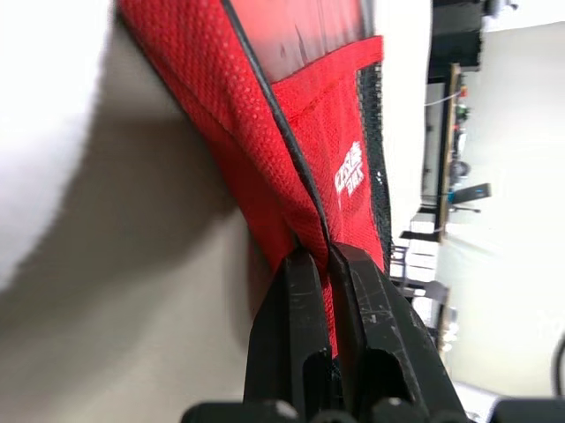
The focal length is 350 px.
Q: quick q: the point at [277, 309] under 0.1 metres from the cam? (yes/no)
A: Yes.
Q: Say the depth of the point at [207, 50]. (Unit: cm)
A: 6.4
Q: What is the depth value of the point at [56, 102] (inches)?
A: 2.9
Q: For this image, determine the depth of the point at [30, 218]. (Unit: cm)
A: 7.2
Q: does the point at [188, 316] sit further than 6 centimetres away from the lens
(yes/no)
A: Yes.
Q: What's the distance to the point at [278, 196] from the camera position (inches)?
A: 3.1
